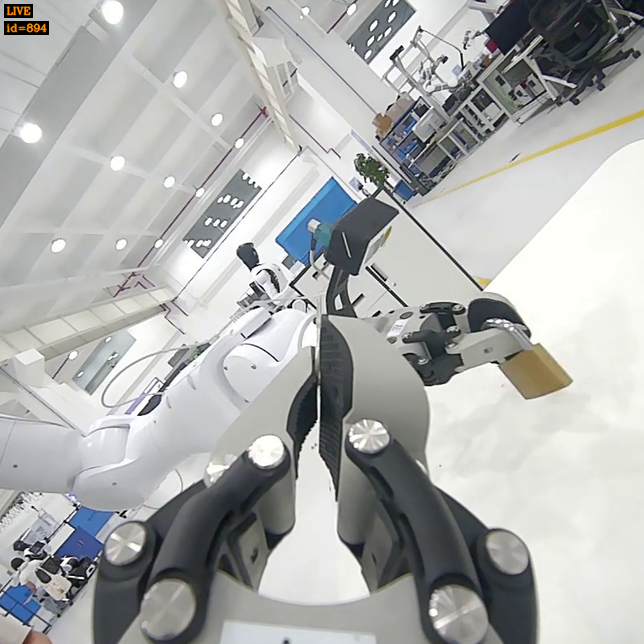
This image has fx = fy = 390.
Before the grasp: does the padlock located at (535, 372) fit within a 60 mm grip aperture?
Yes
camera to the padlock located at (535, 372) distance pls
288 mm from the camera.
